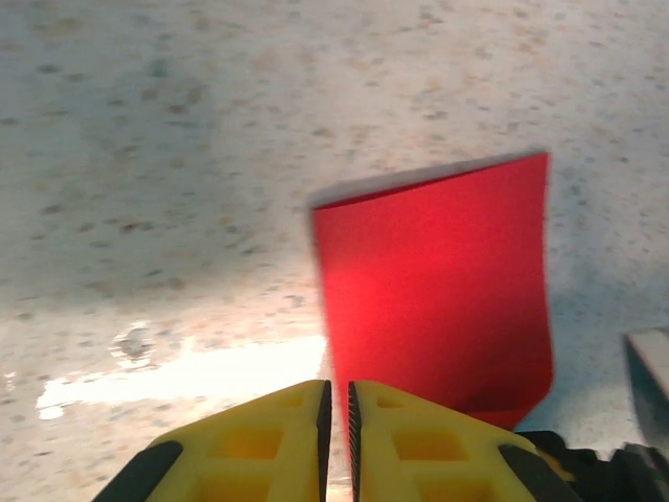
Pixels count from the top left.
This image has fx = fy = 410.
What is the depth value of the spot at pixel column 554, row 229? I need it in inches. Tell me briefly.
The depth is 6.4 in.

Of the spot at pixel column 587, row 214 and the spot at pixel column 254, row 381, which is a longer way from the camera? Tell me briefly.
That's the spot at pixel column 587, row 214.

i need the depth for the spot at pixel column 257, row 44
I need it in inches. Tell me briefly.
Approximately 4.0 in.

